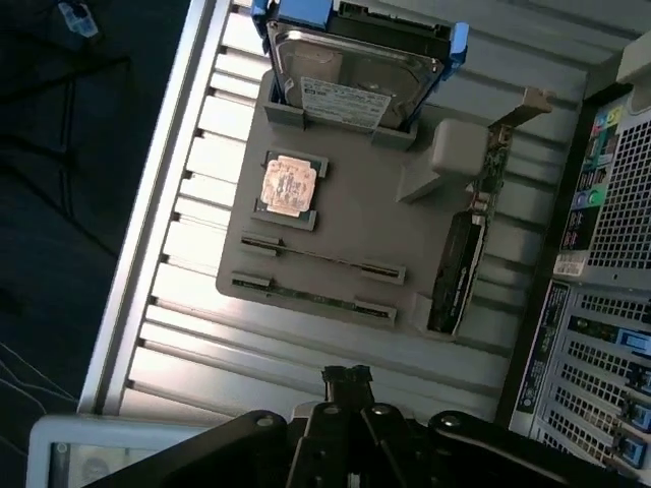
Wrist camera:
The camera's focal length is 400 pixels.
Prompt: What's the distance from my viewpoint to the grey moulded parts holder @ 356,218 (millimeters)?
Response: 359 mm.

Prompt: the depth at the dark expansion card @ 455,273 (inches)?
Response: 11.6 in.

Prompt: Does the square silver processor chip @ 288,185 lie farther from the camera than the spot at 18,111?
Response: No.

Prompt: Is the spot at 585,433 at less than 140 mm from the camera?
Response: No.

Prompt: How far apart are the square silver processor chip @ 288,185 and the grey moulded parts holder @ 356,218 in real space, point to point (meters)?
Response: 0.067 m.

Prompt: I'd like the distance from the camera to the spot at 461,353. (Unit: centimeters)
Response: 36.8 cm.

